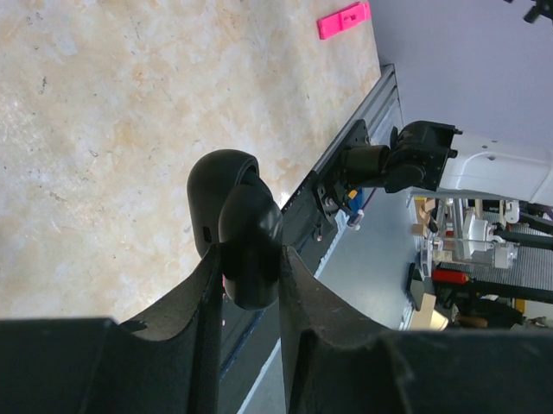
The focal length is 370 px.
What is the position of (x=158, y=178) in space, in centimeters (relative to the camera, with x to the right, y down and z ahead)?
(-9.6, -2.3, 29.7)

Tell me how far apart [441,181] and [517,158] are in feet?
0.273

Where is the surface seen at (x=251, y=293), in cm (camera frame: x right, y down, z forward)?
(-0.9, 3.3, 14.0)

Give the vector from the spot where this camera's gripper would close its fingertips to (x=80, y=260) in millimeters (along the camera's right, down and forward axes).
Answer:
(-124, 17, 97)

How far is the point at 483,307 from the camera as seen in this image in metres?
5.200

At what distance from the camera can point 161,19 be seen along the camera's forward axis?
0.291 m

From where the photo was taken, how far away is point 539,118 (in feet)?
2.309

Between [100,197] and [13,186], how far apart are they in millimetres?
57

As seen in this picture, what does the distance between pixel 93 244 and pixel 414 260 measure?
857 mm

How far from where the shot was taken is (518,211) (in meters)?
1.324

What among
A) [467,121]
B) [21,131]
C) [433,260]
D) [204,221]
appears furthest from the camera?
[433,260]

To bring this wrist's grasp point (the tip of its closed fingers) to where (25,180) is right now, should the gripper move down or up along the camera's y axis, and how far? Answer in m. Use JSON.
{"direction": "up", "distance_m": 0.035}

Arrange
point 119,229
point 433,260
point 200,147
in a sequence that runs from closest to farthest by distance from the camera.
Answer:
point 119,229 < point 200,147 < point 433,260

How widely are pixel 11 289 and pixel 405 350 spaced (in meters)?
0.244

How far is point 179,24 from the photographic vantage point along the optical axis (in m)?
0.307

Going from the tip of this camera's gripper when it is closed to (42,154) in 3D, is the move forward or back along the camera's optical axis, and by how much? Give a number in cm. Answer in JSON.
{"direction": "forward", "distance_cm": 7.3}

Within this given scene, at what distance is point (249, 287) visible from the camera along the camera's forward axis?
139 mm

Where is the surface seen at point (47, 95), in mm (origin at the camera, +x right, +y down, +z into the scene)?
(-143, -70, 222)

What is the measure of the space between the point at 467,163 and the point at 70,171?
0.433 meters

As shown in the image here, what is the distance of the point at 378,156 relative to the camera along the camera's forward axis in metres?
0.531

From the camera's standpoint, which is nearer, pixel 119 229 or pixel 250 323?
pixel 119 229

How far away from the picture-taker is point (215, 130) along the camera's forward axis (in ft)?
1.147

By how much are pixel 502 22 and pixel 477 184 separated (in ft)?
1.137

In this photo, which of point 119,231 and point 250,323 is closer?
point 119,231

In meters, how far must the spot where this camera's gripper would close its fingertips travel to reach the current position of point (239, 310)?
0.257

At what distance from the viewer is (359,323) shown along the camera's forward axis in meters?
0.081

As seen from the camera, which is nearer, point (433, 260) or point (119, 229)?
point (119, 229)
